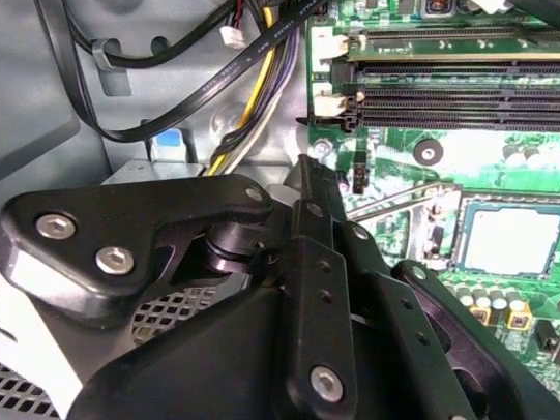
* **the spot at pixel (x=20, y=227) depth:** 6.7 centimeters
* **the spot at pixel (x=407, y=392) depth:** 7.3 centimeters
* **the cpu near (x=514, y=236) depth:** 17.1 centimeters
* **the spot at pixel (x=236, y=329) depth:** 7.4 centimeters
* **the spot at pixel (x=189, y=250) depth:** 11.2 centimeters
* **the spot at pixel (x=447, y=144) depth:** 16.5 centimeters
